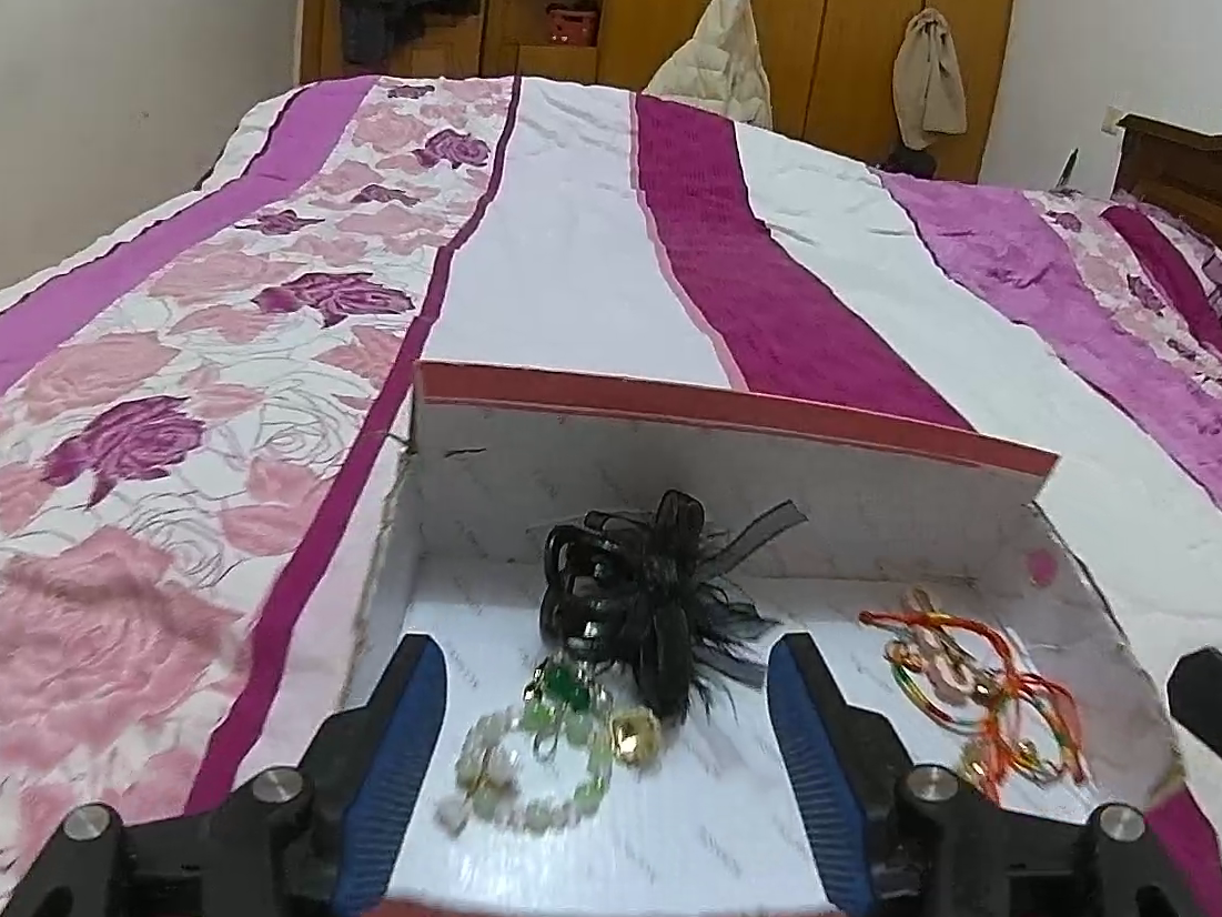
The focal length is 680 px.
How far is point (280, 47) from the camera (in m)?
2.271
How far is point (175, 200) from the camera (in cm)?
72.5
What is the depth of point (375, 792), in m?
0.080
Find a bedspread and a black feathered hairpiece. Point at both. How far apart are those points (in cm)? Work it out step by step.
Bedspread: at (70, 564), depth ≈ 21.9 cm
Black feathered hairpiece: at (638, 595), depth ≈ 22.0 cm
Gap across the image ≈ 23.2 cm
Depth gap = 22.0 - 21.9 = 0.1 cm
Distance = √(gap across the image² + depth gap²) = √(23.2² + 0.1²) = 23.2 cm
